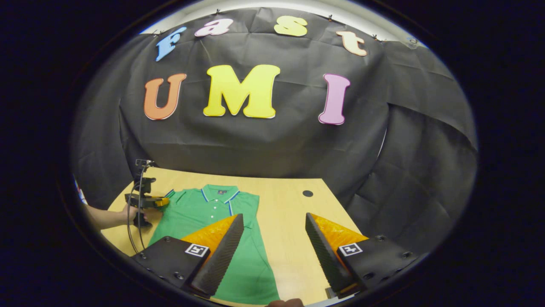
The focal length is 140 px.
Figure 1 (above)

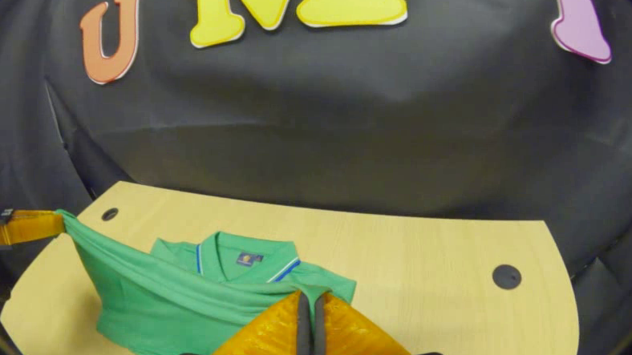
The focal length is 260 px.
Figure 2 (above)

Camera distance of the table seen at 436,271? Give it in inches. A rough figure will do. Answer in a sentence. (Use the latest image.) The table seen at 436,271 sits 13 inches from the camera.
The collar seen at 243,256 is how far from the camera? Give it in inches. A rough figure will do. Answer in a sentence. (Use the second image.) Seen from the camera, the collar seen at 243,256 lies at a depth of 15 inches.
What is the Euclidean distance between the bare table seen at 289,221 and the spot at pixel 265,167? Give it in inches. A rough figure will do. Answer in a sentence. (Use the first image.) The straight-line distance between the bare table seen at 289,221 and the spot at pixel 265,167 is 14 inches.
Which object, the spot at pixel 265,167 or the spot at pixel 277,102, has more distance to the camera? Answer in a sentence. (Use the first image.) Comparing the spot at pixel 277,102 and the spot at pixel 265,167, the more distant object is the spot at pixel 265,167.
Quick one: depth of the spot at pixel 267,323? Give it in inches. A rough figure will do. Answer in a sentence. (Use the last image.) The photo places the spot at pixel 267,323 at a depth of 4 inches.
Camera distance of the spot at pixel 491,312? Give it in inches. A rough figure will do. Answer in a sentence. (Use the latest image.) As far as I can tell, the spot at pixel 491,312 is 10 inches from the camera.
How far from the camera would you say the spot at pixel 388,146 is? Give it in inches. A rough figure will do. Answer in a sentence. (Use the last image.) The estimated depth of the spot at pixel 388,146 from the camera is 15 inches.
